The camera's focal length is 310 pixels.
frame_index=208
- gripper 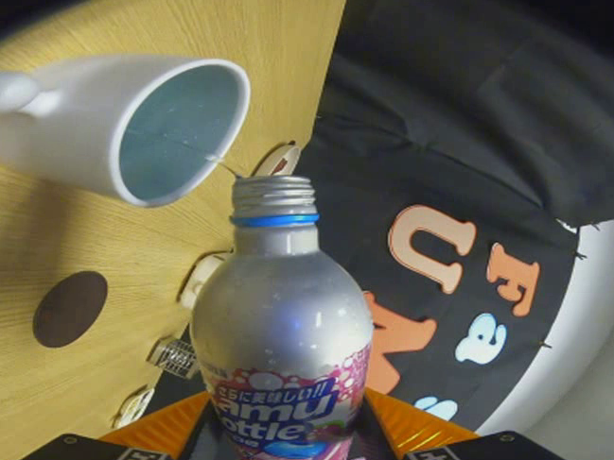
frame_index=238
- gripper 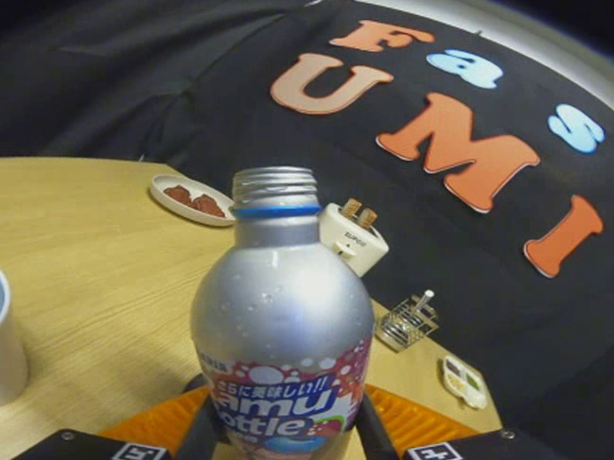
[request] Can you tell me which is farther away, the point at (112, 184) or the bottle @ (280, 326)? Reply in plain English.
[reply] Of the point at (112, 184) and the bottle @ (280, 326), the camera is farther from the point at (112, 184).
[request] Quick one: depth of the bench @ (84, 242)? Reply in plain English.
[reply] The estimated depth of the bench @ (84, 242) from the camera is 305 mm.
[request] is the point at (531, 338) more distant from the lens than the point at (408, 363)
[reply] yes
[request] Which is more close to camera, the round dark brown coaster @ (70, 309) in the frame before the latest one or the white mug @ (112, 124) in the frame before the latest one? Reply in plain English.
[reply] Between the round dark brown coaster @ (70, 309) in the frame before the latest one and the white mug @ (112, 124) in the frame before the latest one, the one closer to the camera is the white mug.
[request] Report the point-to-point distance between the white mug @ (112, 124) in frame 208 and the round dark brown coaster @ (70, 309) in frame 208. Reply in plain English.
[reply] The round dark brown coaster @ (70, 309) in frame 208 lies at a distance from the white mug @ (112, 124) in frame 208 of about 272 mm.
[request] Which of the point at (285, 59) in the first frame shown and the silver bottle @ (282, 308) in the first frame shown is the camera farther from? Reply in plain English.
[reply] Out of the point at (285, 59) in the first frame shown and the silver bottle @ (282, 308) in the first frame shown, the one further from the camera is the point at (285, 59) in the first frame shown.
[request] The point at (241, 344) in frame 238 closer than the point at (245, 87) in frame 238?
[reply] yes
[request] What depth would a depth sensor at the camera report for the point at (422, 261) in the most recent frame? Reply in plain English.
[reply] Seen from the camera, the point at (422, 261) in the most recent frame lies at a depth of 712 mm.
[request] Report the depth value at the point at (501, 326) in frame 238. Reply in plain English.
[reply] The distance from the camera to the point at (501, 326) in frame 238 is 667 mm.
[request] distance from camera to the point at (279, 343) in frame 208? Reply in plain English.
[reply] From the lens, the point at (279, 343) in frame 208 is about 81 mm away.
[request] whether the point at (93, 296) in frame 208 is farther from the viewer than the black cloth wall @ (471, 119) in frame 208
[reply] no
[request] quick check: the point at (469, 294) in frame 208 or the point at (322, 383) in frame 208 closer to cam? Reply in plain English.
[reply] Of the point at (469, 294) in frame 208 and the point at (322, 383) in frame 208, the one in front from the camera's view is the point at (322, 383) in frame 208.
